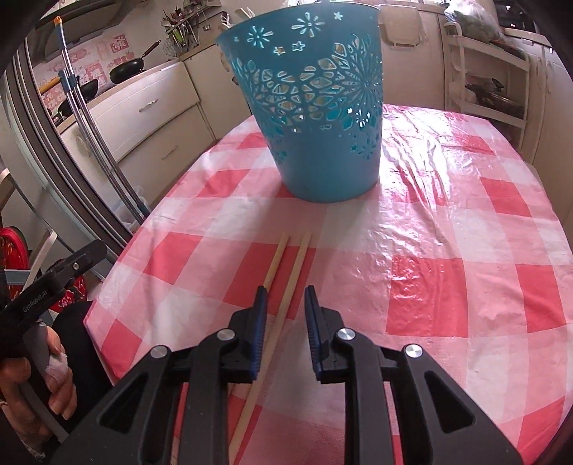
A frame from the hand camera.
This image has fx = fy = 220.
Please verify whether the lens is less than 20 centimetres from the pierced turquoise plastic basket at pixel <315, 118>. Yes.
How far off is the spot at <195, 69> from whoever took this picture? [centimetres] Approximately 99.4 centimetres.
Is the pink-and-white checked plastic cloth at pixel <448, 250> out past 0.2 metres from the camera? No.
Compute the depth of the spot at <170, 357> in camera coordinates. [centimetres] Approximately 6.2 centimetres.
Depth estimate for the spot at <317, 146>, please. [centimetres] Approximately 14.5 centimetres.
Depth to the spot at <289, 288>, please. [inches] Approximately 5.6 inches.
